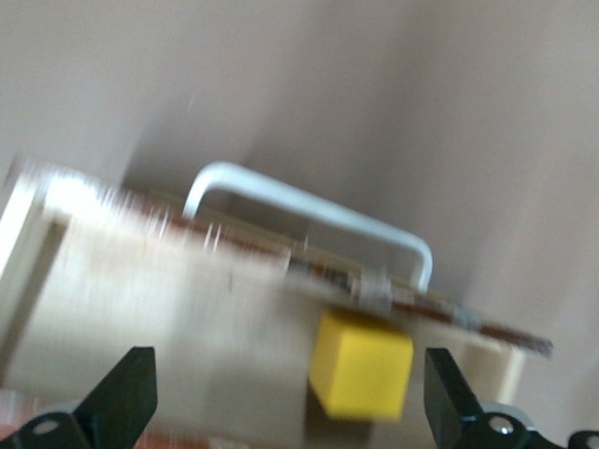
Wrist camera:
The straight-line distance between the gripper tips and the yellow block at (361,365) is 0.135 m.
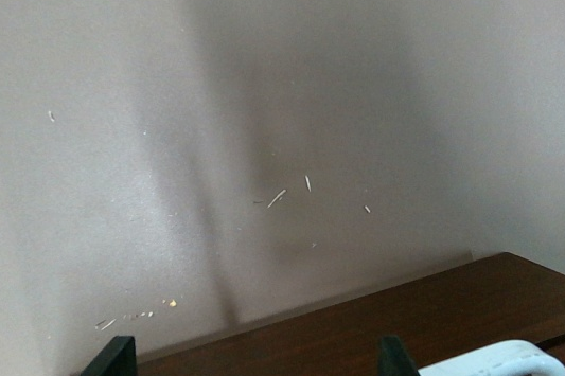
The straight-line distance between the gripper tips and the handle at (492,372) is 0.088 m.
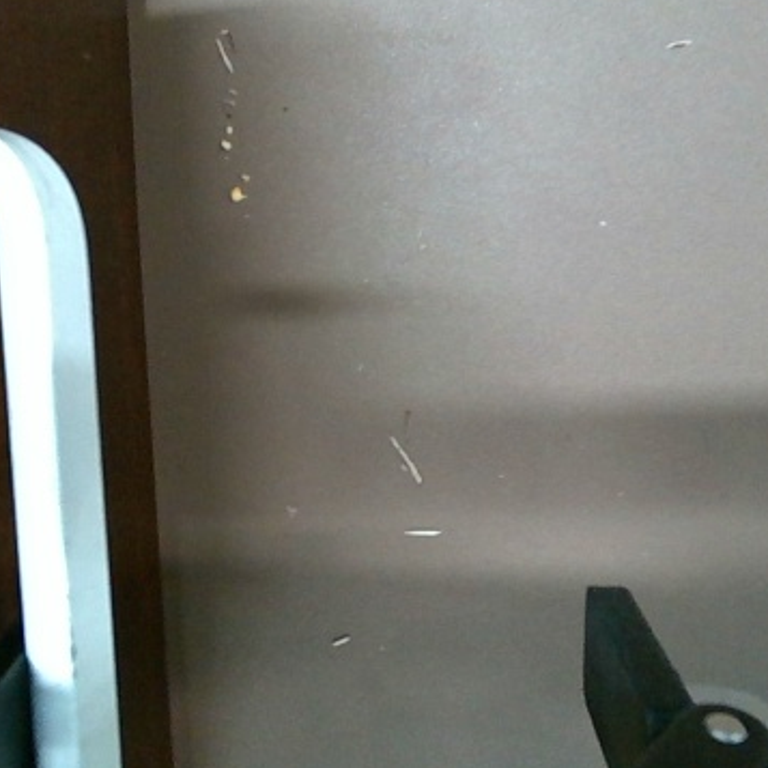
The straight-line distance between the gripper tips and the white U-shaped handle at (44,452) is 0.073 m.
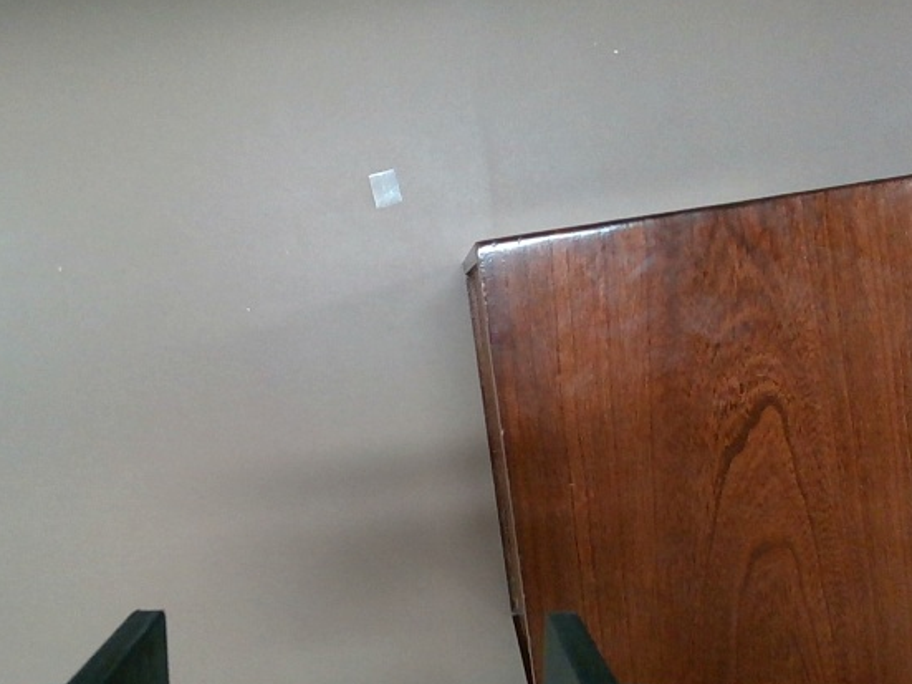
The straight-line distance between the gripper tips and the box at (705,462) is 0.288 m.
